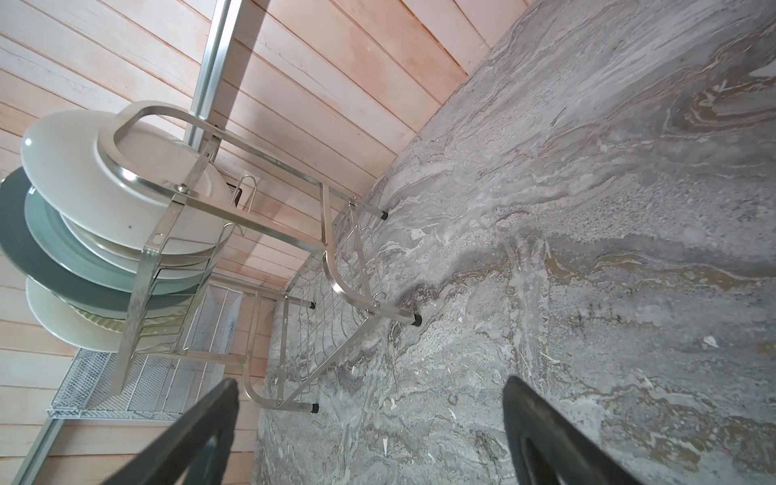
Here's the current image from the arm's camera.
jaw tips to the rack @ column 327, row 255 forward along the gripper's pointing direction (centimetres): 25.2
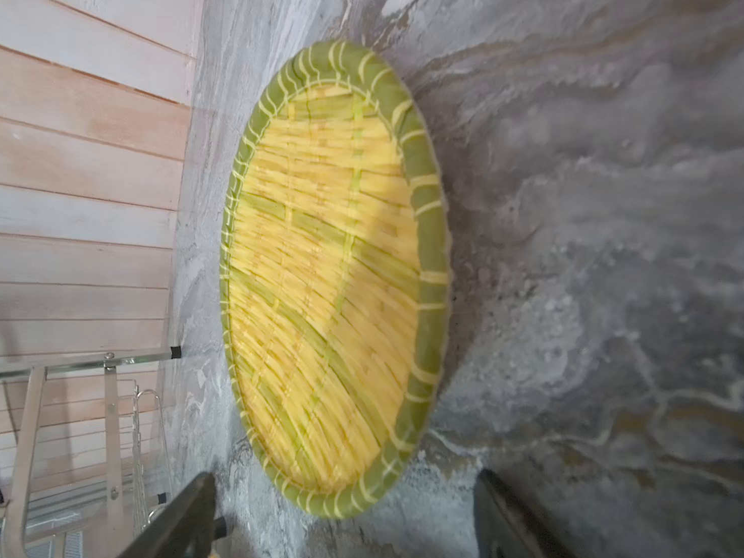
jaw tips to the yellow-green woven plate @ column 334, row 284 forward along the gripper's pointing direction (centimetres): 7.2
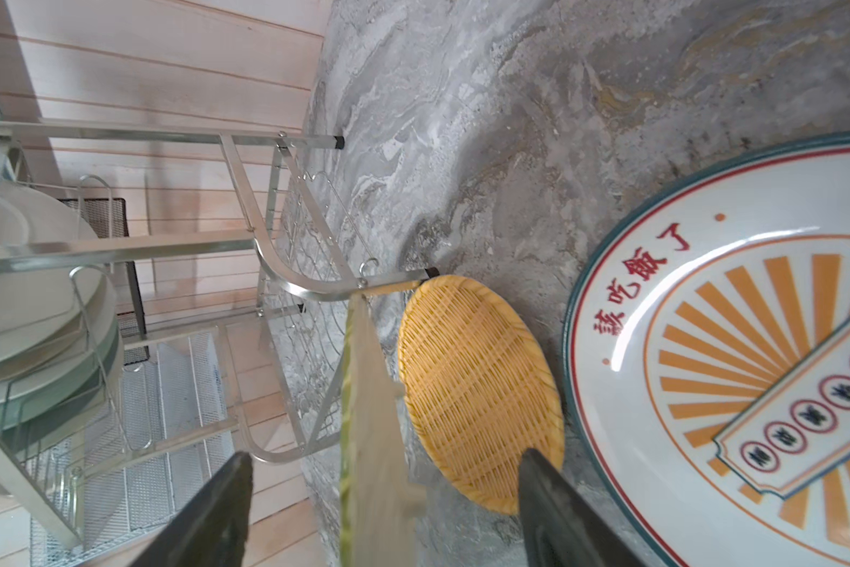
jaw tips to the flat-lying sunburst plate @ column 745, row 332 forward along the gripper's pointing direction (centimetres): 7.0
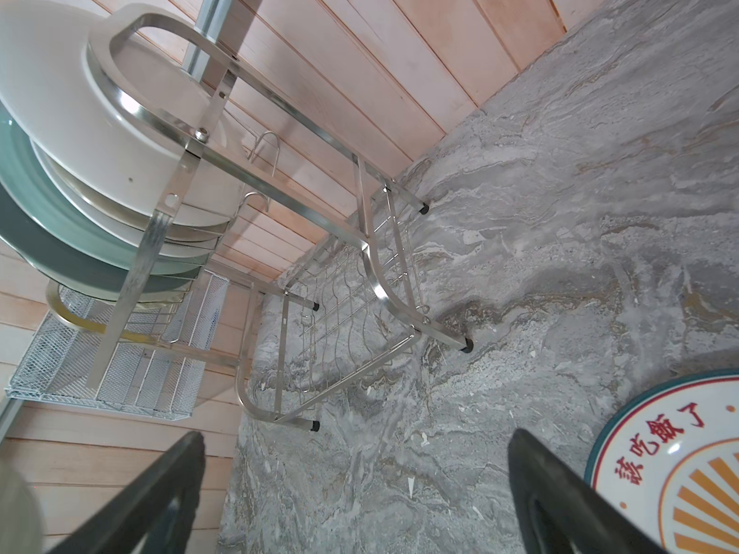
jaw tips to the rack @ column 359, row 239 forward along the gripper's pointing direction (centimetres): 23.6
